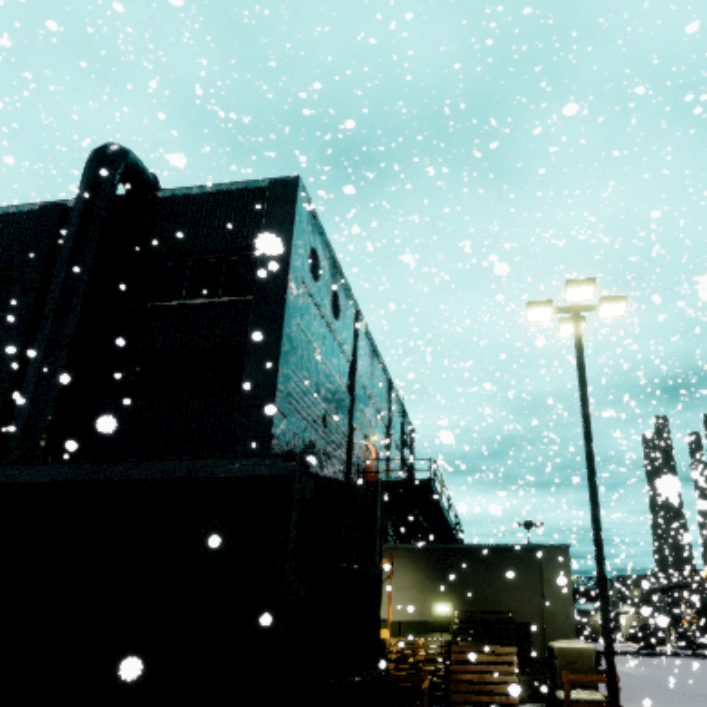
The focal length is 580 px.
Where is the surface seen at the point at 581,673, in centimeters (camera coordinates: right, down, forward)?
(525, 742, 1237)

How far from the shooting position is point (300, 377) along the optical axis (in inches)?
707

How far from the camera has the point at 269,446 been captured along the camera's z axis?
14.8 meters

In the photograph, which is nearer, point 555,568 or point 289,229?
point 289,229

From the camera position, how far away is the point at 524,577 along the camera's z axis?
19209mm

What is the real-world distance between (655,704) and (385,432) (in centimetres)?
1771

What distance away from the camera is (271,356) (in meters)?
15.9

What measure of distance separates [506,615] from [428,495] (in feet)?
24.7

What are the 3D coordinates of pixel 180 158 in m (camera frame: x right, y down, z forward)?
(-1.43, -1.61, 5.22)

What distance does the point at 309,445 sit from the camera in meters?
18.4

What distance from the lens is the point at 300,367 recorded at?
1804 centimetres

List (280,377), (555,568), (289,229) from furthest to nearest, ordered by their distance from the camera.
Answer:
(555,568) > (289,229) > (280,377)

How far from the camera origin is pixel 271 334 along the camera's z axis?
1623 centimetres

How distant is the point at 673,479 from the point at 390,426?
2764 cm

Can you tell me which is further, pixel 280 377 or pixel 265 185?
pixel 265 185

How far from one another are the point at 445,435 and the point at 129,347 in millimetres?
13428

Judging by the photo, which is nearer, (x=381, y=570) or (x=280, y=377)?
(x=381, y=570)

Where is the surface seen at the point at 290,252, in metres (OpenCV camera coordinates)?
(-1.74, -2.81, 17.35)

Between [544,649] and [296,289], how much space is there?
14211 mm

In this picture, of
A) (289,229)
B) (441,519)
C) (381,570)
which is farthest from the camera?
(441,519)

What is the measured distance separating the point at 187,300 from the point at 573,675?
1422 centimetres

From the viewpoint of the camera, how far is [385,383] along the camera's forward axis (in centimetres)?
3137

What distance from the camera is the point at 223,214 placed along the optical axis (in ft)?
61.9
